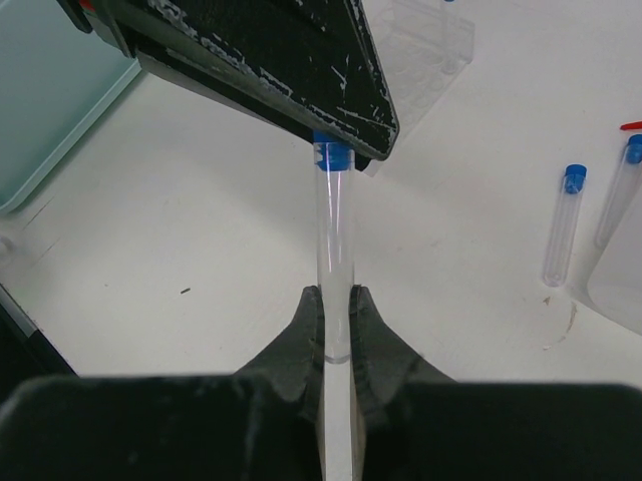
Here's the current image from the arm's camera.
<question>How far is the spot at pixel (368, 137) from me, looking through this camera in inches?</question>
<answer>5.1</answer>
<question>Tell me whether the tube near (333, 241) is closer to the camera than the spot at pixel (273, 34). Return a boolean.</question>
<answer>False</answer>
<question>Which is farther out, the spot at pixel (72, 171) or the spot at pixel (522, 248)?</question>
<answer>spot at pixel (72, 171)</answer>
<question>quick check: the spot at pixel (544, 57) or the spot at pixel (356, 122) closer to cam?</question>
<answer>spot at pixel (356, 122)</answer>
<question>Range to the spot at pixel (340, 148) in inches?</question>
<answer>5.2</answer>
